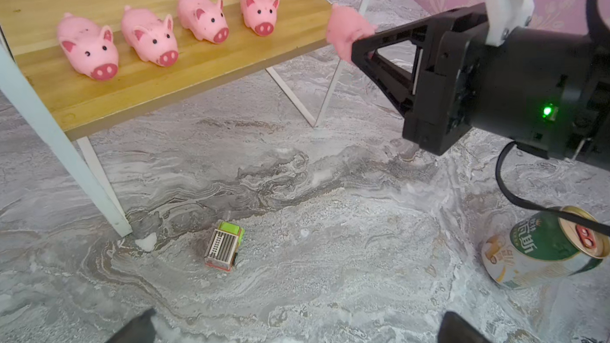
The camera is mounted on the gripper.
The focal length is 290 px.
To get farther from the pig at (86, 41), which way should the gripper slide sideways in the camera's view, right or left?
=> right
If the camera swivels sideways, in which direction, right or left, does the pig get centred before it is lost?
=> left
